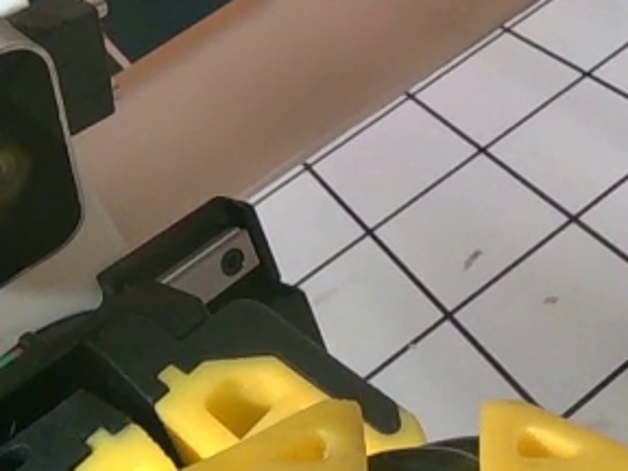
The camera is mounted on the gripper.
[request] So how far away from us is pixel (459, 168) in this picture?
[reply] Pixel (459, 168) sits about 60.3 cm away.
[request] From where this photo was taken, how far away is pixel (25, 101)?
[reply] Maybe 12.4 cm.
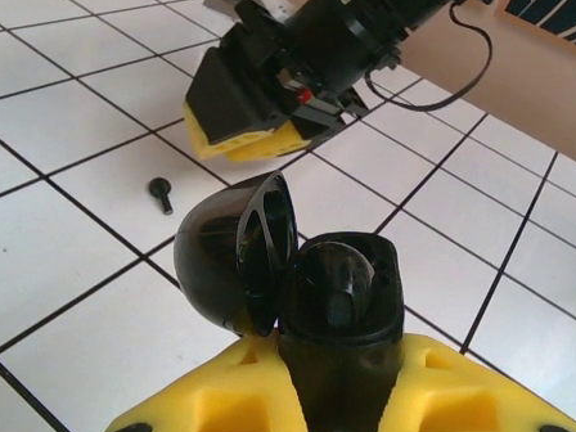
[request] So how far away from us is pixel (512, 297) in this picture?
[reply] Pixel (512, 297) sits about 39.6 cm away.
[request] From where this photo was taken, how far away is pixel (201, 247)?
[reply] Maybe 8.1 cm.
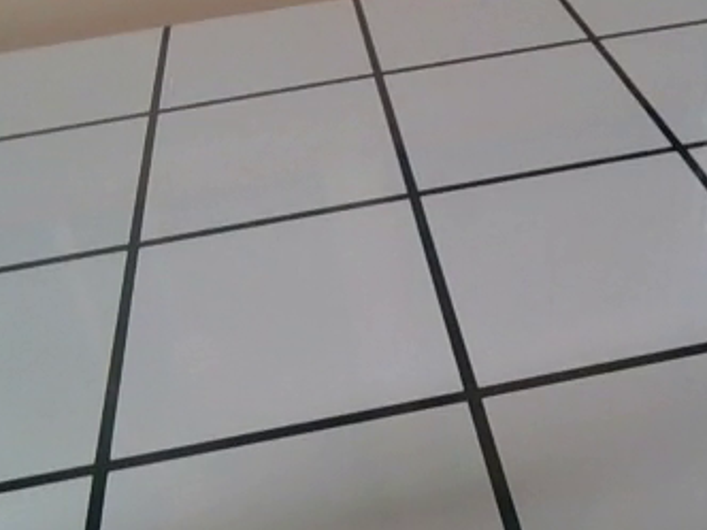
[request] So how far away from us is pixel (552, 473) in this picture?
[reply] Pixel (552, 473) sits about 19.9 cm away.
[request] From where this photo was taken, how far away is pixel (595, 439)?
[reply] Maybe 20.5 cm.
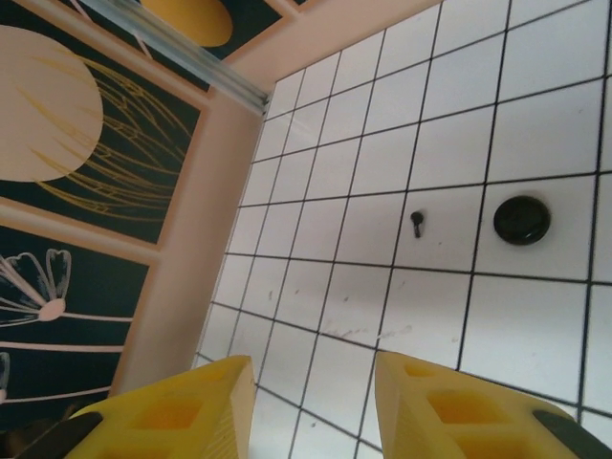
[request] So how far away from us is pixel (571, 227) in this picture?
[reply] Pixel (571, 227) sits about 33.6 cm away.
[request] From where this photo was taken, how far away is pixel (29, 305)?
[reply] Maybe 61.4 cm.
